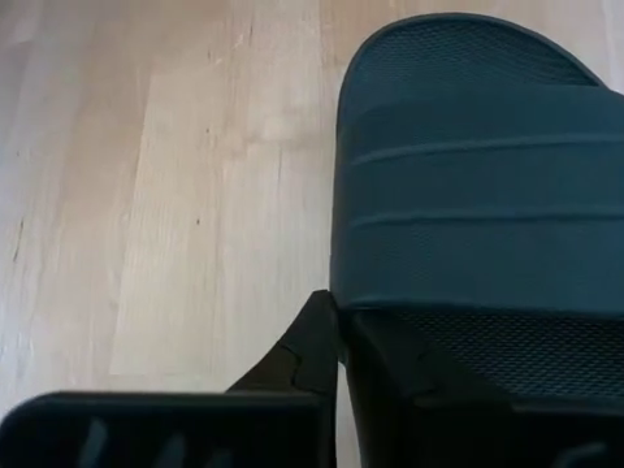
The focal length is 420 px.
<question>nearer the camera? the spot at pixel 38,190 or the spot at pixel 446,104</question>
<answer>the spot at pixel 446,104</answer>
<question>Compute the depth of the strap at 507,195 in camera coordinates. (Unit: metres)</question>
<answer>0.117 metres</answer>
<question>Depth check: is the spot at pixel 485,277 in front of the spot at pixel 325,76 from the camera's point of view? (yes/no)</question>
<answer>yes</answer>
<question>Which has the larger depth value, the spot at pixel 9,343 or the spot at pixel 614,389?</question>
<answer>the spot at pixel 9,343</answer>
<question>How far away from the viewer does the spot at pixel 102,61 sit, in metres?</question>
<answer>0.241 metres</answer>
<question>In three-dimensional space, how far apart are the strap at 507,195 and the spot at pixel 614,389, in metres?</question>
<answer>0.053 metres</answer>
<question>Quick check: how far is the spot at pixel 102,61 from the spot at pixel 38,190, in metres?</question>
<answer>0.085 metres</answer>
